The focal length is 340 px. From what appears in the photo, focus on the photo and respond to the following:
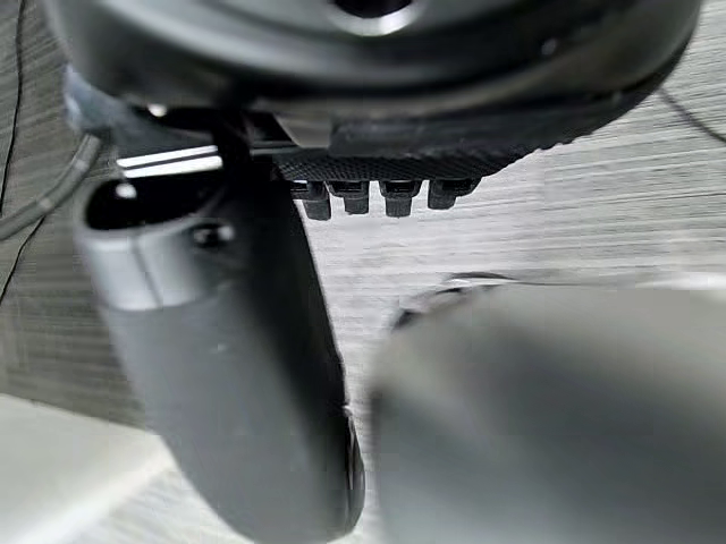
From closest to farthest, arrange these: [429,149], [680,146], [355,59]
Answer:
[355,59] → [429,149] → [680,146]

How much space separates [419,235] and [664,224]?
0.38 meters

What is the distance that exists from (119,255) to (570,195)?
0.65 meters

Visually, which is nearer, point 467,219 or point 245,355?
point 245,355

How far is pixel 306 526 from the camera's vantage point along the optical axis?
0.08 meters

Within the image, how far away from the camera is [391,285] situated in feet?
2.30

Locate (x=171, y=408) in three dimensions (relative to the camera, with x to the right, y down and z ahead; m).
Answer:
(-0.037, 0.025, 0.064)

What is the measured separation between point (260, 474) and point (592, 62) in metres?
0.10

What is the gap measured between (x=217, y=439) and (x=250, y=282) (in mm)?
34

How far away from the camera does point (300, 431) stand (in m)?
0.07

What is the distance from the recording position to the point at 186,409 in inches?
2.53

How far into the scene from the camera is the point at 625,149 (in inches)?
20.78

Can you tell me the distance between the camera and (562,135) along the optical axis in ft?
0.20

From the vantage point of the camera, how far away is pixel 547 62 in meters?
0.05

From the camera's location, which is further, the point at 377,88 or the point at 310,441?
the point at 310,441

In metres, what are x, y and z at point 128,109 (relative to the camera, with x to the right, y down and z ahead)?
(-0.036, -0.025, 0.052)

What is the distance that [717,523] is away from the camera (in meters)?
0.13

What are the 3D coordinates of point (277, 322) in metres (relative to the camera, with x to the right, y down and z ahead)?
(-0.018, 0.009, 0.065)

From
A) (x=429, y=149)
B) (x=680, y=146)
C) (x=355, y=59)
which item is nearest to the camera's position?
(x=355, y=59)

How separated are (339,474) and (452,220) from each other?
60.6 centimetres

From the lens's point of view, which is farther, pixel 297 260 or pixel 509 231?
pixel 509 231

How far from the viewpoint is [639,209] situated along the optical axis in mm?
525

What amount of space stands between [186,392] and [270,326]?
0.062 ft
